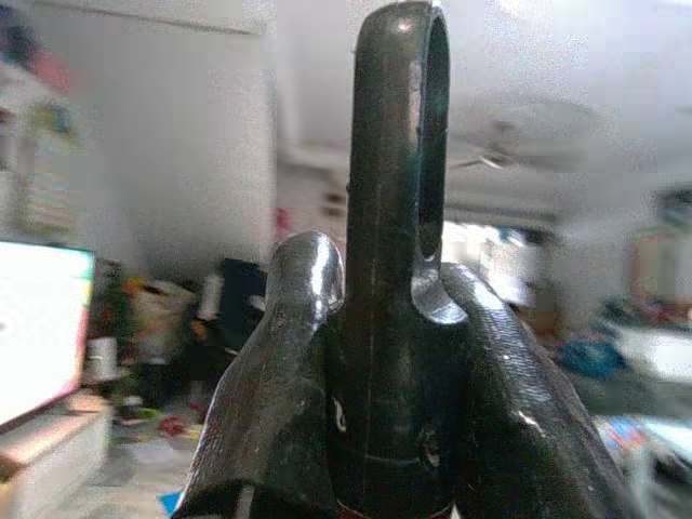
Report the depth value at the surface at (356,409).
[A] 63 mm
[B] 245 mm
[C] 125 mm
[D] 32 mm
A
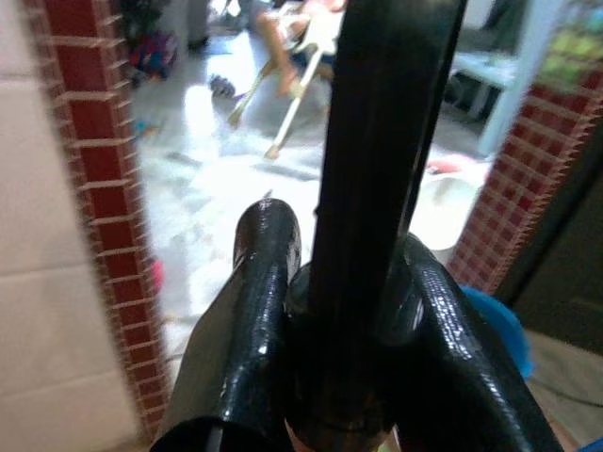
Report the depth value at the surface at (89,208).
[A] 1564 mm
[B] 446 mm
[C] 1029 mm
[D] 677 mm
B
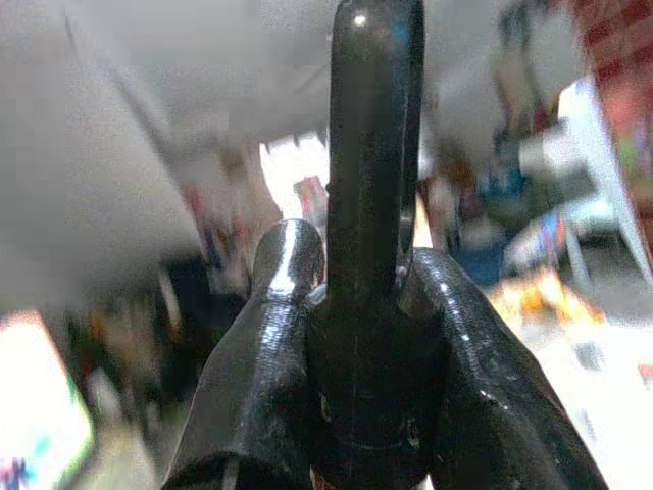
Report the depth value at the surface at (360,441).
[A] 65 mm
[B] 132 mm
A
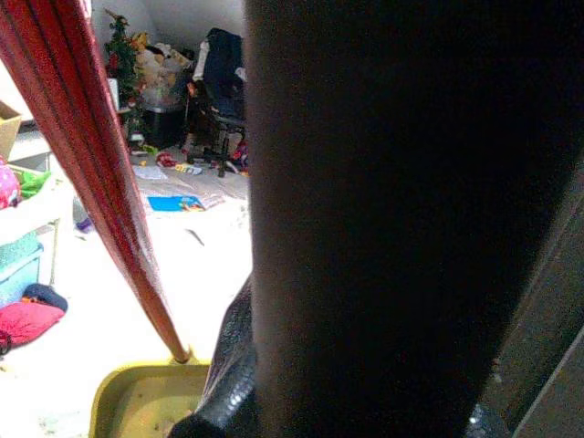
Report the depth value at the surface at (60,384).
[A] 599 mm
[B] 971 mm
B
